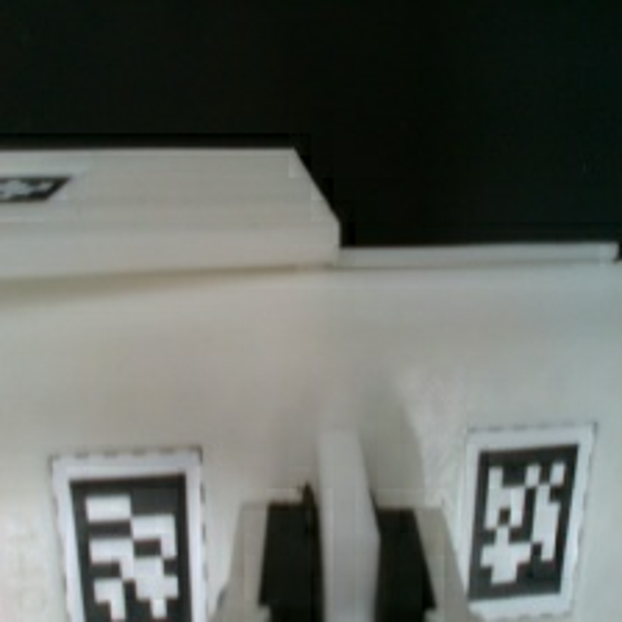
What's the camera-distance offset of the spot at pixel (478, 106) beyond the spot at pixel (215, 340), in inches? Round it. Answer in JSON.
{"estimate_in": 2}
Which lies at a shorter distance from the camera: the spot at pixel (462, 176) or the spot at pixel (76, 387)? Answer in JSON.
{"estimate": "spot at pixel (76, 387)"}
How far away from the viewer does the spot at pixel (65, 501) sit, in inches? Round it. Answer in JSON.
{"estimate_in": 4}
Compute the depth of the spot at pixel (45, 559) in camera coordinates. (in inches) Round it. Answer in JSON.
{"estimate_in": 4}
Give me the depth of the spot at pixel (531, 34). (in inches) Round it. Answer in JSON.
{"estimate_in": 6}
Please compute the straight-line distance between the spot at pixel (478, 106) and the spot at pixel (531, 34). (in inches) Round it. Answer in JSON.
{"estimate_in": 1}
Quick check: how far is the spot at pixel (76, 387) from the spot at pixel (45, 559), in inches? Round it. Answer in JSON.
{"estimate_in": 1}
